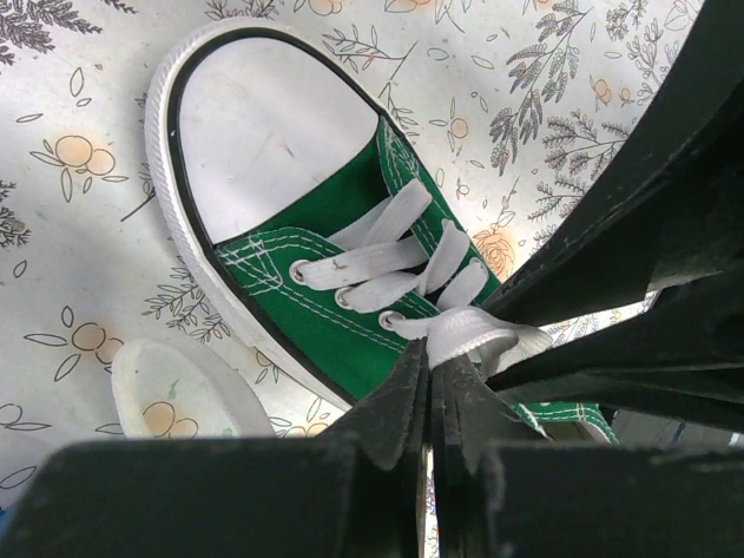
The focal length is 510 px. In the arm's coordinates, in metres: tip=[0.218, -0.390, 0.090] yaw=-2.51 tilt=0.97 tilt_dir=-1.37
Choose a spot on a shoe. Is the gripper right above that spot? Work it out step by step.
Shoe: at (341, 271)
Spot straight below the gripper: (438, 352)
Gap right in the picture ≈ -0.019 m
Gap up in the picture ≈ 0.024 m
Picture right, in the arm's axes = (cos(yaw), sin(yaw)) = (cos(-2.51), sin(-2.51)) = (-0.807, -0.590)
Picture up, in the arm's axes = (-sin(yaw), cos(yaw)) = (0.590, -0.807)
Move = gap right × picture right + gap up × picture up = -0.019 × (-0.807, -0.590) + 0.024 × (0.590, -0.807) = (0.029, -0.008) m
Target = tip + move = (0.218, -0.390) + (0.029, -0.008) = (0.247, -0.398) m
Distance to move = √(0.029² + (-0.008)²) = 0.030 m
Lined up (within 0.02 m)? 0.030 ≥ 0.02, so no
